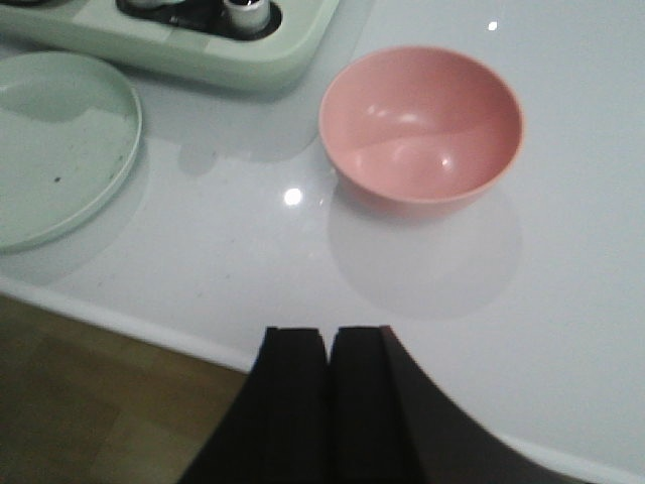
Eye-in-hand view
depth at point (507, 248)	34 centimeters.
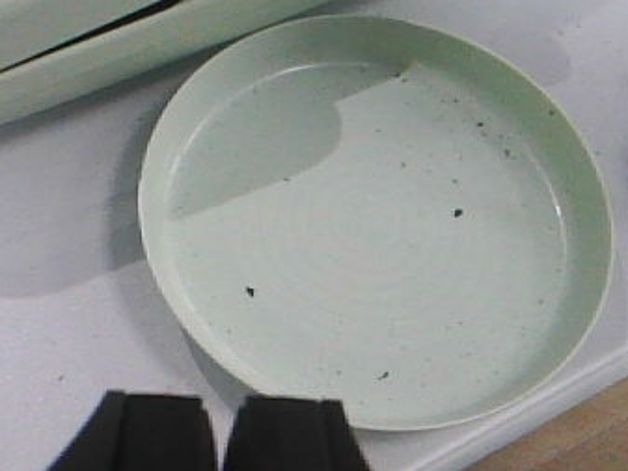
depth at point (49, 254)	35 centimeters.
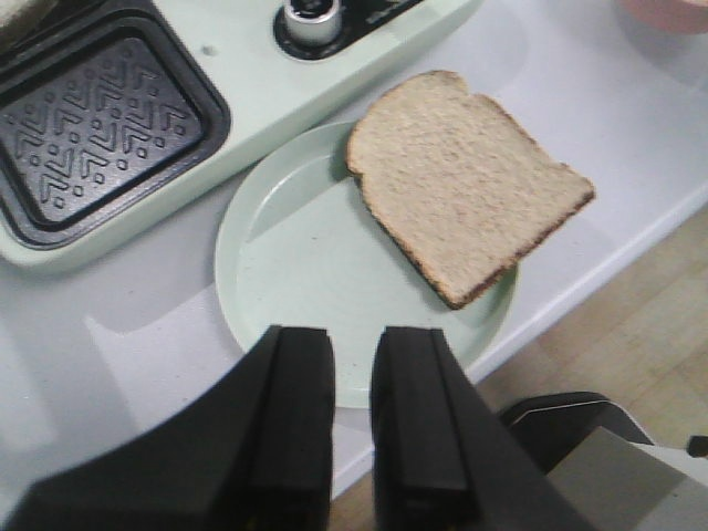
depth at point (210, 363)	33 centimeters.
